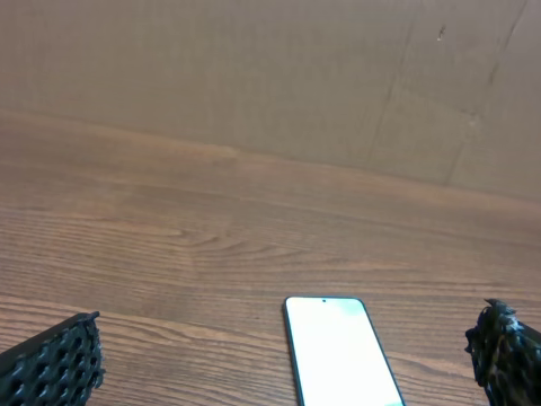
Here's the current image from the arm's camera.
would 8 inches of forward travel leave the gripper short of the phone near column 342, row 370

No

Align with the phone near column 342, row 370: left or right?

Right, judging by the image.

